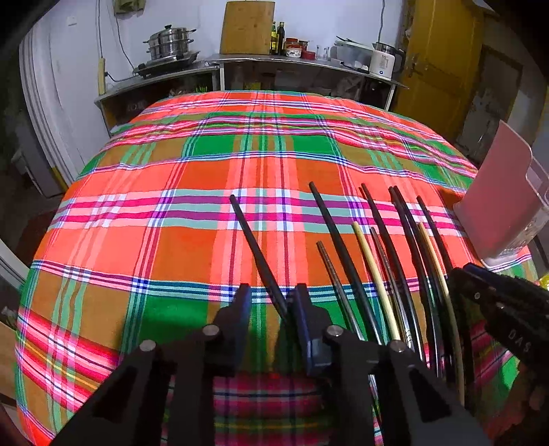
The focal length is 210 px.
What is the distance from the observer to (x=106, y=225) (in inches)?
5.63

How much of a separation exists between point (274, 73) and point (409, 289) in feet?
4.725

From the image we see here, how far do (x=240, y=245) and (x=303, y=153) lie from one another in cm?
12.4

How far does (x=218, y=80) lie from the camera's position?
82.3cm

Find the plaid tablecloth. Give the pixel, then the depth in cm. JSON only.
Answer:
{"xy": [172, 206], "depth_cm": 15.8}

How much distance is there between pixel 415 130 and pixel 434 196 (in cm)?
29.5

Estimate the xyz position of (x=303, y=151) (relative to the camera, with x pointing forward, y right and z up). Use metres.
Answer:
(0.206, 0.034, 0.087)

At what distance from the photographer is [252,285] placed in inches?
4.95

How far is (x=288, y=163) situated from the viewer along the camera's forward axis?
0.194 metres

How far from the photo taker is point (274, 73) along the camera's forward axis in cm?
106.6

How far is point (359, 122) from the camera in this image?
27.8 cm

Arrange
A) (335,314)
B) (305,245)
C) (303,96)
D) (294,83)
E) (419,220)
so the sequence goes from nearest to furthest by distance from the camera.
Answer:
1. (335,314)
2. (305,245)
3. (419,220)
4. (303,96)
5. (294,83)

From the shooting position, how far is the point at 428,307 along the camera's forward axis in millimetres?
119

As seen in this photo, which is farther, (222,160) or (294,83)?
(294,83)

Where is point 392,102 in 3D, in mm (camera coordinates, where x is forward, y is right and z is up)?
(1023, 805, 887)

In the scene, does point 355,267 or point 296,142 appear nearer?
point 355,267

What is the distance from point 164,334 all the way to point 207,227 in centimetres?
7.9

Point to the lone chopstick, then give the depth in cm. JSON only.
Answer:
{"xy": [256, 247], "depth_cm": 14.1}

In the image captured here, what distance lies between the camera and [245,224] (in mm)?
151
